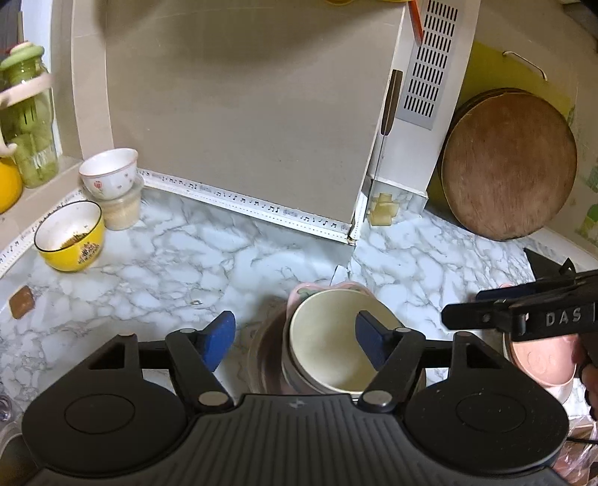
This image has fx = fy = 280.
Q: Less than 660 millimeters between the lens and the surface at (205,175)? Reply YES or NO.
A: YES.
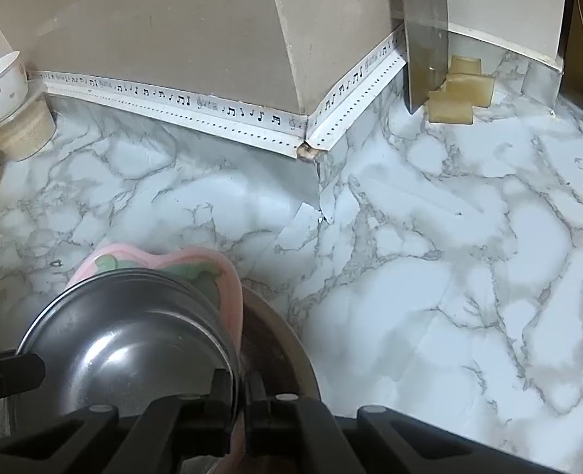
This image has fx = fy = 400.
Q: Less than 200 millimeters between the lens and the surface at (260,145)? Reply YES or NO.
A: NO.
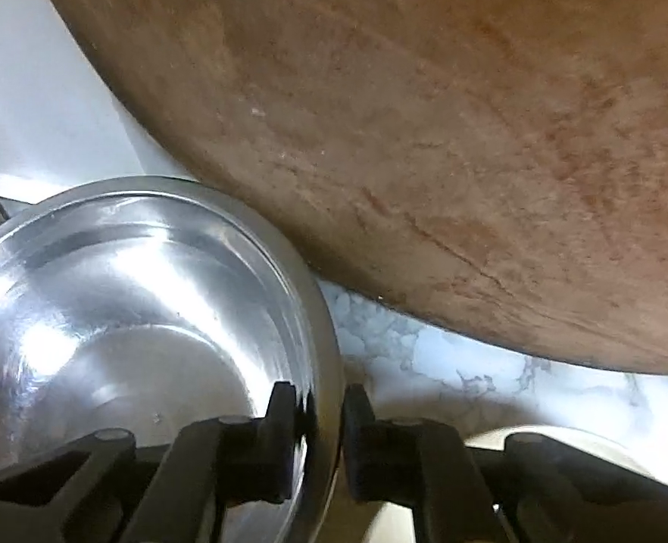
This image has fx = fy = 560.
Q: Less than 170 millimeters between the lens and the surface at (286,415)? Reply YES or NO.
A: YES.
